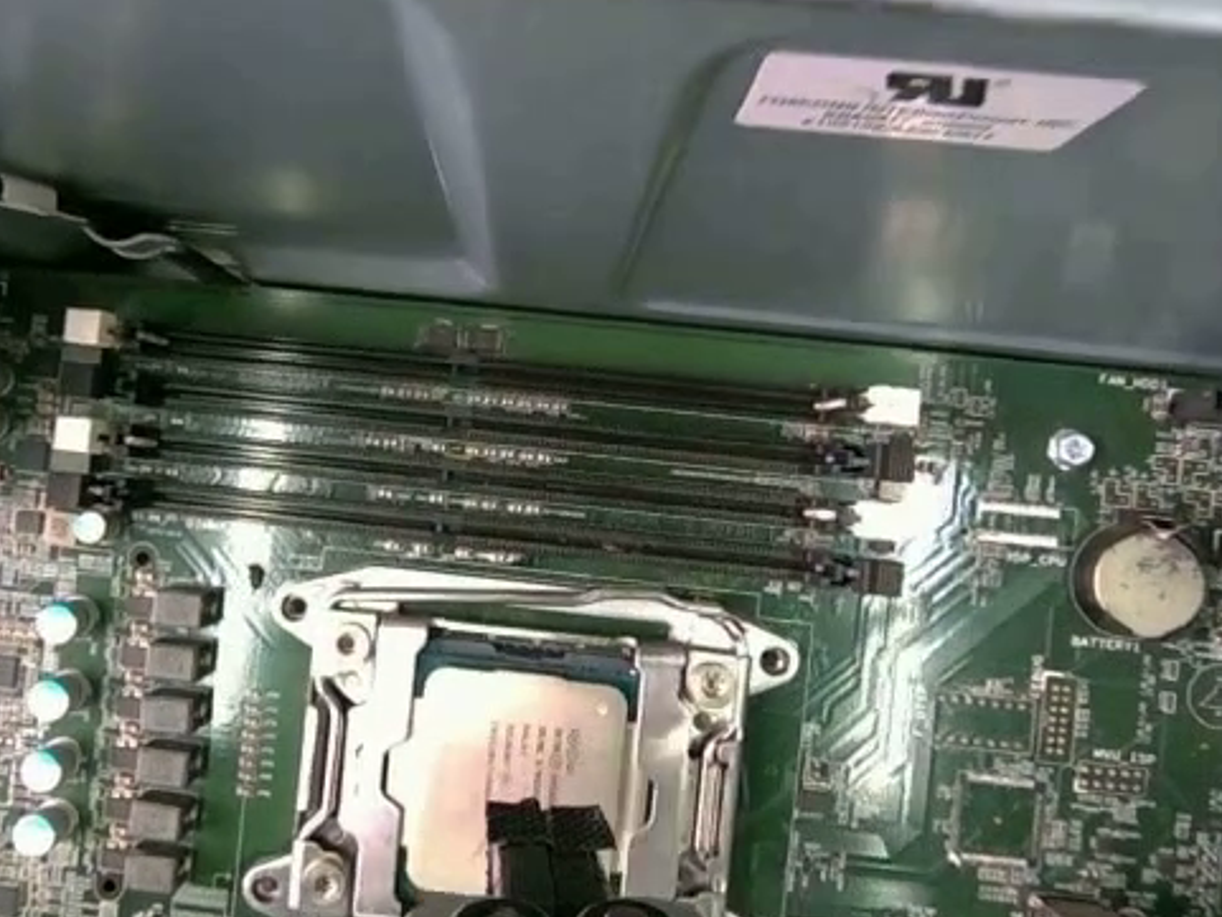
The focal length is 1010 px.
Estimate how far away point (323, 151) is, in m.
0.128
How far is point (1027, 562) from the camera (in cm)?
19.2
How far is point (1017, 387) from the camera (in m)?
0.192
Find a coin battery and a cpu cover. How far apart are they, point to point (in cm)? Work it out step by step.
Coin battery: pixel (1144, 577), depth ≈ 18.4 cm
Cpu cover: pixel (339, 712), depth ≈ 19.3 cm
Difference across the image ≈ 15.3 cm
Depth difference = 19.3 - 18.4 = 0.9 cm
Straight-line distance = √(difference across the image² + depth difference²) = √(15.3² + 0.9²) = 15.3 cm
